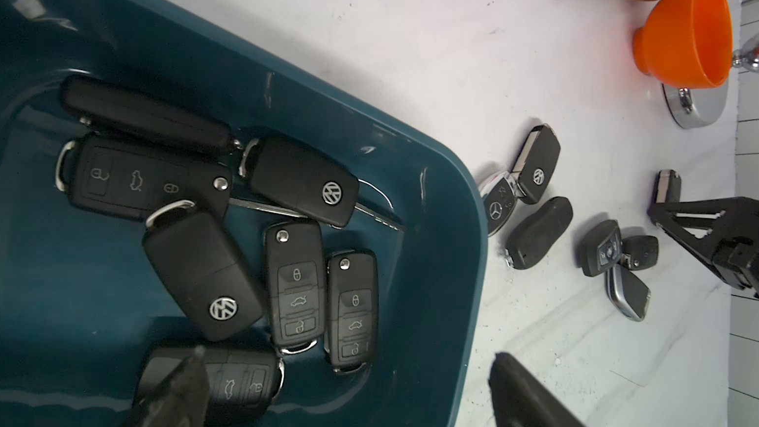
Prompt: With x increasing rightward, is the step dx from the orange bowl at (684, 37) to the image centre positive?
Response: no

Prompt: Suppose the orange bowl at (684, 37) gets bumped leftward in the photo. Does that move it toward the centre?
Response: yes

